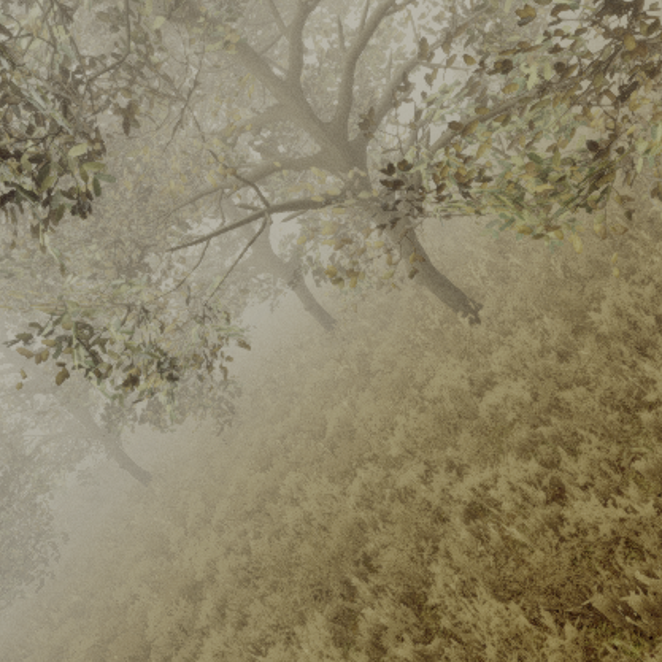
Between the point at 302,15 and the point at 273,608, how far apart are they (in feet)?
24.6

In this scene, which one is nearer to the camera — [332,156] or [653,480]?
[653,480]

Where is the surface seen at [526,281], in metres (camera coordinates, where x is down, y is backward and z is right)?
(-0.67, -6.70, 2.58)

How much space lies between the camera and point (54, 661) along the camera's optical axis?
1137 cm

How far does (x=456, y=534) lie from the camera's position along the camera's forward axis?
493 centimetres

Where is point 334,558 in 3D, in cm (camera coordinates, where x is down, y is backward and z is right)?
(251, -587, 3)

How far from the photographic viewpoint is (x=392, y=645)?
4.49m

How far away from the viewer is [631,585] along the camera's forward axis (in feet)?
11.2

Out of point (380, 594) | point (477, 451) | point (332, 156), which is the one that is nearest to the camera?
point (380, 594)

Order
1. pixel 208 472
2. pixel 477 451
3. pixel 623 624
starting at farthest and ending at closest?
1. pixel 208 472
2. pixel 477 451
3. pixel 623 624

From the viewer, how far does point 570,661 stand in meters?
3.10

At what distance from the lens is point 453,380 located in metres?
6.48

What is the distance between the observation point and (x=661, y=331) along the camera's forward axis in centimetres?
514

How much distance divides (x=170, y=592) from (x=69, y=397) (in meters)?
7.46

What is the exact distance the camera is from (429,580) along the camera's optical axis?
4.85 meters

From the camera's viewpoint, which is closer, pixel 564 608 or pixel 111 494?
pixel 564 608

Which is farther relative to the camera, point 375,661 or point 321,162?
point 321,162

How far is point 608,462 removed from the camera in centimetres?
434

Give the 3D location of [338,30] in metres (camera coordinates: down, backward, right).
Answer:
(-3.82, -6.18, 0.10)

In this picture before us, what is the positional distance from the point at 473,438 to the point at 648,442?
1.50 m

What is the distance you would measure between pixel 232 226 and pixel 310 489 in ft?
12.3

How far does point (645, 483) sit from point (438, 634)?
2.15m

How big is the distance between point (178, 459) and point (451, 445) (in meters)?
12.9
